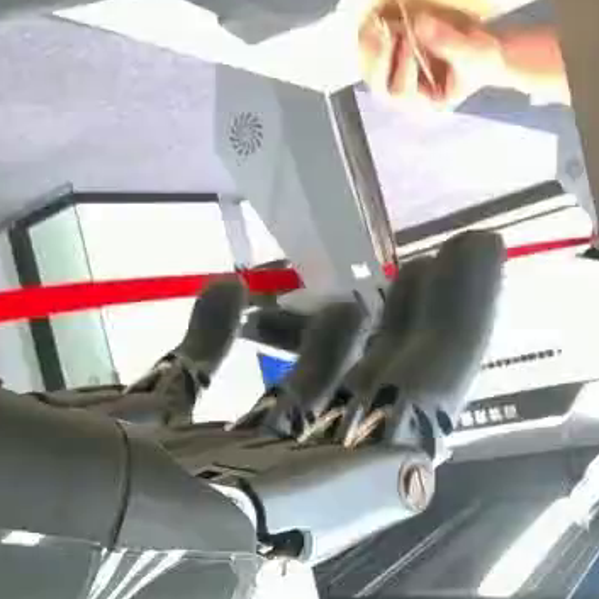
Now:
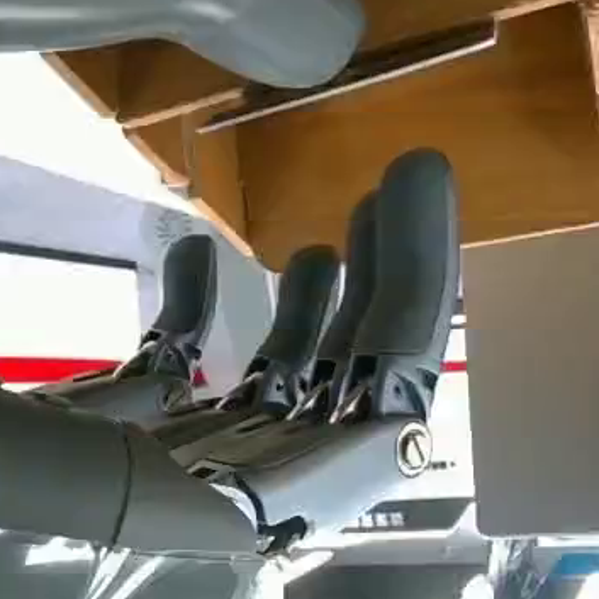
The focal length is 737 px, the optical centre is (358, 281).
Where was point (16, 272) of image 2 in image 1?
[108, 219]
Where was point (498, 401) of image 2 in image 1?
out of view
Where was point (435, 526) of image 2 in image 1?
[549, 414]
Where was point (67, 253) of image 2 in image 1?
[150, 195]
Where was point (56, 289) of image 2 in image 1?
[147, 231]
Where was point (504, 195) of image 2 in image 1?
out of view
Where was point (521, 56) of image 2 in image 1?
out of view
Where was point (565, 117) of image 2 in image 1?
out of view
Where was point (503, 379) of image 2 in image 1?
out of view
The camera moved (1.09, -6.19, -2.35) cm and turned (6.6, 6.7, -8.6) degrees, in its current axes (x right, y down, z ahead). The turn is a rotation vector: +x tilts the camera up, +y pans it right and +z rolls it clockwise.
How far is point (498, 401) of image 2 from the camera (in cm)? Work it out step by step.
In image 1: out of view, so can't triangulate
Depth: about 35.8 cm
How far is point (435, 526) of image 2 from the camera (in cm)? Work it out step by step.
In image 1: (549, 414)
Lens distortion: small
Without the rotation = (549, 414) rotated by (-6.6, -6.7, 8.6) degrees = (435, 521)
Shift in y = 521 - 526 = -5 px, too small to triangulate
Depth: about 647.5 cm
